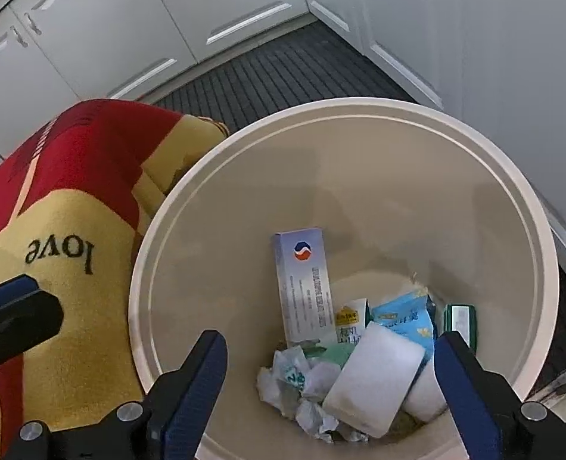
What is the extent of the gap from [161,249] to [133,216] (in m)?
0.048

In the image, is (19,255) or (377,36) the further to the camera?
(377,36)

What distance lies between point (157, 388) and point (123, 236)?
0.190 metres

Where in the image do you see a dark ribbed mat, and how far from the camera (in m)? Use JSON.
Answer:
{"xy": [274, 71], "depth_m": 1.140}

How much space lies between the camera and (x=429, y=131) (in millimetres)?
236

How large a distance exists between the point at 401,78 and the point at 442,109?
16.2 centimetres

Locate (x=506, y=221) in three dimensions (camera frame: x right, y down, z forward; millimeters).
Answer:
(140, -6, 202)

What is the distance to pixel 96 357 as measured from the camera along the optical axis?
17.6 cm

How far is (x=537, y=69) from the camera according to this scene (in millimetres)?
344

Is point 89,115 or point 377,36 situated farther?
point 377,36

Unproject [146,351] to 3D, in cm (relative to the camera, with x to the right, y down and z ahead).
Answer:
(-8.5, 7.3, 20.6)

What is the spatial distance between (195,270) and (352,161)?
0.155 meters

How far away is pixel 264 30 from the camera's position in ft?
4.033

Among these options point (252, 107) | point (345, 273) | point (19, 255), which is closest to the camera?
point (19, 255)

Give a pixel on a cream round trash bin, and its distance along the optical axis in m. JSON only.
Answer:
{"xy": [531, 208], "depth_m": 0.173}

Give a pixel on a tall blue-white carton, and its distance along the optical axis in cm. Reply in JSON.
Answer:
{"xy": [305, 292], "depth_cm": 35.1}

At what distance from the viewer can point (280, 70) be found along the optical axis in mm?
1133

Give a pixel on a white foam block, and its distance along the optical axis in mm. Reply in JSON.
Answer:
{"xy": [373, 384], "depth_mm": 272}

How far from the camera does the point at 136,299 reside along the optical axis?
0.741 ft

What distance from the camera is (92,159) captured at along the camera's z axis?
10.15 inches

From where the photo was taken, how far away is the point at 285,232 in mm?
351
